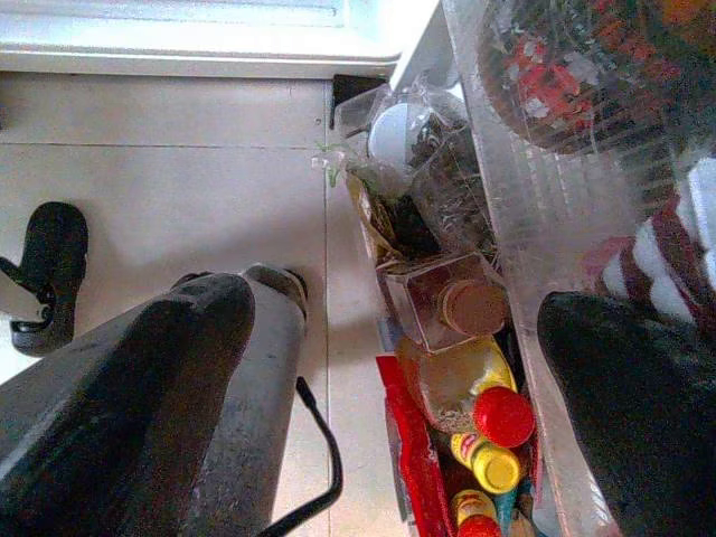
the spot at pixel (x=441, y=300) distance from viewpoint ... 310 millimetres
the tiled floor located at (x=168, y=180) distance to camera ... 604 millimetres
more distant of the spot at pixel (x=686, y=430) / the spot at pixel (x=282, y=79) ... The spot at pixel (x=282, y=79)
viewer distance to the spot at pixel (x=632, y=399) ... 69 millimetres
